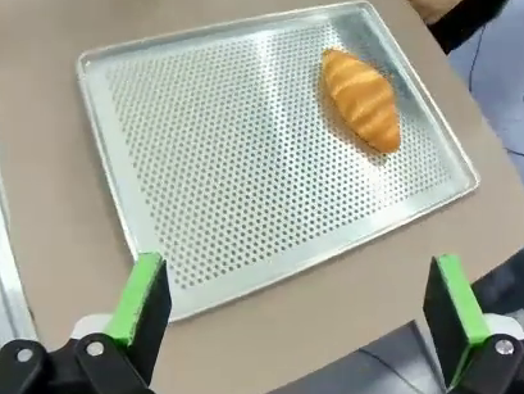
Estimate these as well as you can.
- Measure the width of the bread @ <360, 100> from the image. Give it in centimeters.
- I'd estimate 6.7 cm.
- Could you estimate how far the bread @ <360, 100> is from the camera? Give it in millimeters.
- I'd estimate 516 mm.
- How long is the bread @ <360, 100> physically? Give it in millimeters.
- Maybe 139 mm.
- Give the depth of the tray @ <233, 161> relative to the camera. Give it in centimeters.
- 48.4 cm.
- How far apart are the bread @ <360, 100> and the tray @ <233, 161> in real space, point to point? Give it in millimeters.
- It comes to 156 mm.
